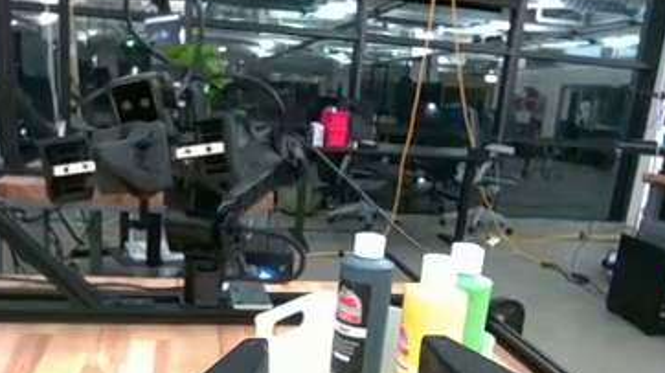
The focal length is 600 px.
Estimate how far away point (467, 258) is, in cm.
51.2
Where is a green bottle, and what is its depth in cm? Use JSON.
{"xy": [480, 283], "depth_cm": 51.1}
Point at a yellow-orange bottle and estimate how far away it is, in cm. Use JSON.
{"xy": [436, 300], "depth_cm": 45.3}
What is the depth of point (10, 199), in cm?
158.2
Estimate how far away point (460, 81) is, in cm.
466.6
